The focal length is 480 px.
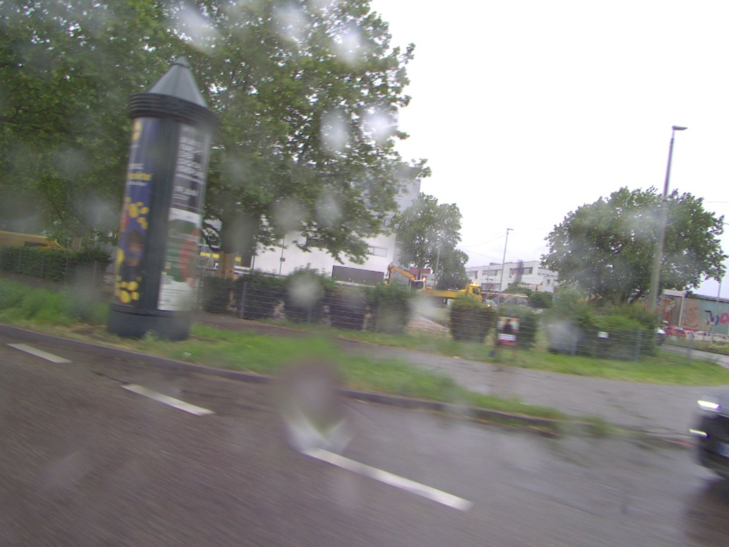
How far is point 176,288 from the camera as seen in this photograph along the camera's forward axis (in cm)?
915

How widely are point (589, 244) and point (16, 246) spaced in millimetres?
67996

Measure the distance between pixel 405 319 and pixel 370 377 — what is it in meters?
11.0

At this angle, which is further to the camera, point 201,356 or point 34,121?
point 34,121

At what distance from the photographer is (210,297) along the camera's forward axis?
18701 millimetres

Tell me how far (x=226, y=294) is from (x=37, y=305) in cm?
936

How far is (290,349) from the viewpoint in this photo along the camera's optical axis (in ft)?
29.2

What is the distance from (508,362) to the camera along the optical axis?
13.3 meters

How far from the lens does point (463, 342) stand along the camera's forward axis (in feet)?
59.3

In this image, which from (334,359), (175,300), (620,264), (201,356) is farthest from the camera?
(620,264)

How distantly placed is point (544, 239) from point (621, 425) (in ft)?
246

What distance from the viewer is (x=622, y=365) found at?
16.5 meters

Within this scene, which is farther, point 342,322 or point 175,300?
point 342,322

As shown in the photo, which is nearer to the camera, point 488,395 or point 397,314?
point 488,395

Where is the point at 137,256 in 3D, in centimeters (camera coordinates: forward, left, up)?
(882, 418, 30)

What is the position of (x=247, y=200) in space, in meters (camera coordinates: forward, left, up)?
(16.99, 4.13, 2.46)

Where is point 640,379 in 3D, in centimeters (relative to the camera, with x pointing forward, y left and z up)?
(1327, -764, -284)

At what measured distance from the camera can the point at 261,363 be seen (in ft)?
25.7

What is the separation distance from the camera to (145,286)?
8.81 m

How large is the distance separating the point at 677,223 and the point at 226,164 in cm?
7151

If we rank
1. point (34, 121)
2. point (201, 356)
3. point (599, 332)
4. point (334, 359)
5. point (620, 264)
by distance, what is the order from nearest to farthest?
point (201, 356)
point (334, 359)
point (34, 121)
point (599, 332)
point (620, 264)

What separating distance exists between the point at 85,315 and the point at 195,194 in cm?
344

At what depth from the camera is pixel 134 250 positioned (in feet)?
29.0
